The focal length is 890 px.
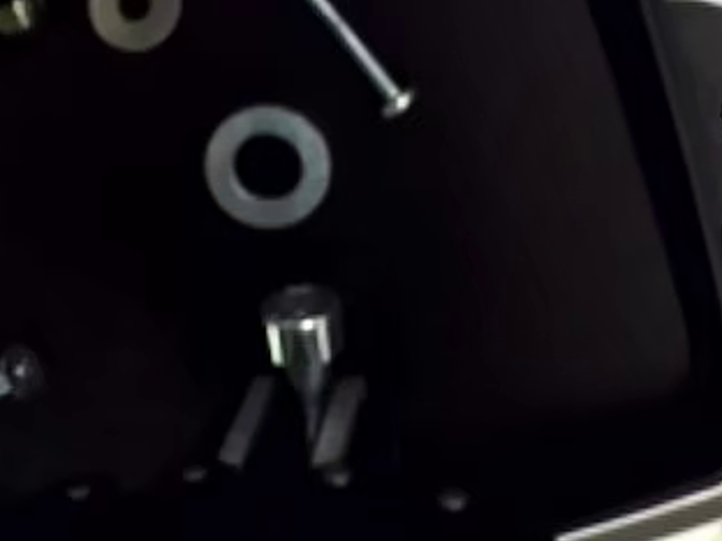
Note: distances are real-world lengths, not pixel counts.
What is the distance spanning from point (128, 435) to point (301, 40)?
0.10 metres

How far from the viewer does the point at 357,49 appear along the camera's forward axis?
0.493ft

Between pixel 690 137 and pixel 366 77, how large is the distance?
57mm

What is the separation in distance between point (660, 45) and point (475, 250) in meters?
0.05

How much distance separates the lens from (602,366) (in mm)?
177

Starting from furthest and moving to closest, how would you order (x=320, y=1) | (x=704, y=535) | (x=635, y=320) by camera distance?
1. (x=704, y=535)
2. (x=635, y=320)
3. (x=320, y=1)

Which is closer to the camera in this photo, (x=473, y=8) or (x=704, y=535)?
(x=473, y=8)

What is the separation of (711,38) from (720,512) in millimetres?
120

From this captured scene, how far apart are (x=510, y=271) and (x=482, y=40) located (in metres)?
0.04

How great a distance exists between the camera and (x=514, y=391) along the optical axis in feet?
0.59

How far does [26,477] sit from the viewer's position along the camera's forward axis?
201 millimetres

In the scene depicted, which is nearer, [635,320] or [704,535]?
[635,320]

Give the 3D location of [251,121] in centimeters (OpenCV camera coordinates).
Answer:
(-2.0, -2.7, 15.9)

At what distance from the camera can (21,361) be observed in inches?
7.23

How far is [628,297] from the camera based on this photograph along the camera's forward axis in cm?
17.0

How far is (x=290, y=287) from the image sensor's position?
0.17 m

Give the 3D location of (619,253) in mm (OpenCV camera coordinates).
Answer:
(50, -4, 166)

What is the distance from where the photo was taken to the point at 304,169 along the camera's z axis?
6.38 inches

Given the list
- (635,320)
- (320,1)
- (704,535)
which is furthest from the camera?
(704,535)

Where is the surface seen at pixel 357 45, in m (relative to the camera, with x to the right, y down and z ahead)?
(-0.001, -0.039, 0.150)

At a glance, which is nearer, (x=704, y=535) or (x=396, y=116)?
(x=396, y=116)

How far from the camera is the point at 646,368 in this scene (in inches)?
6.96

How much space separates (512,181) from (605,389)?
50 mm
